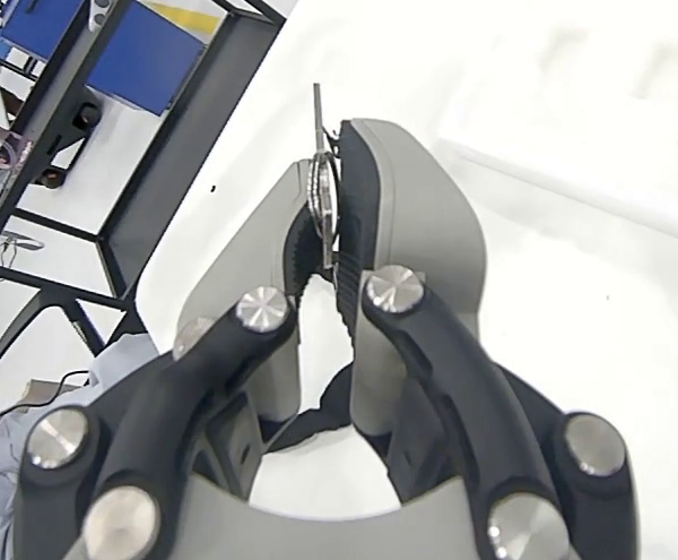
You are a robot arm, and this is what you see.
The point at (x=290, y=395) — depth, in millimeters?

97 millimetres

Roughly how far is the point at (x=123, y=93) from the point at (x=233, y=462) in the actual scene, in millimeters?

2276 millimetres

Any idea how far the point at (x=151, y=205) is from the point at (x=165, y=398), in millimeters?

1341 millimetres

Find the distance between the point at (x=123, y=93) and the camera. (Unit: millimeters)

2058 millimetres

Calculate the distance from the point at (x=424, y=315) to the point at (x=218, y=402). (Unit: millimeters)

32 millimetres

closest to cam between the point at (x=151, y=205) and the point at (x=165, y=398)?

the point at (x=165, y=398)

